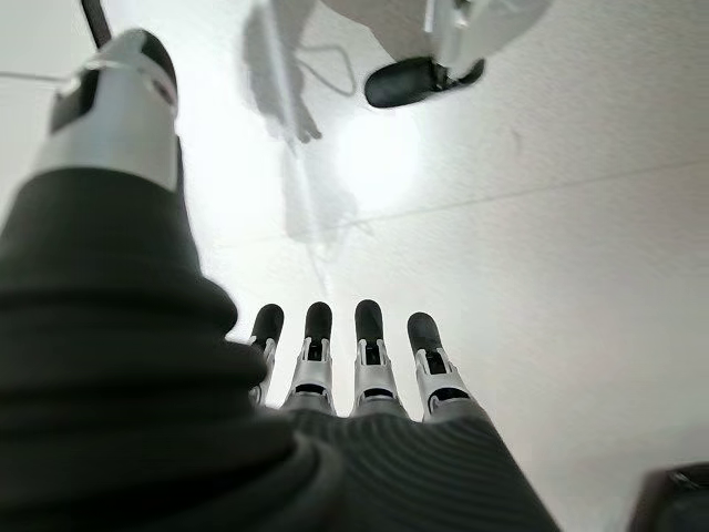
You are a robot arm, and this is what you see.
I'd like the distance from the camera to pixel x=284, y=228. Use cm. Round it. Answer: 57
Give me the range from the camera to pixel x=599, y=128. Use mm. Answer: 491
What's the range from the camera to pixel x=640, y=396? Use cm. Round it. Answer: 66
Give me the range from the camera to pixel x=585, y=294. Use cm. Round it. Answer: 59
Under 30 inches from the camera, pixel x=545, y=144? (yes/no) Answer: yes
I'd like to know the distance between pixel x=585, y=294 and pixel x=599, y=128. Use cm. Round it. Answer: 27
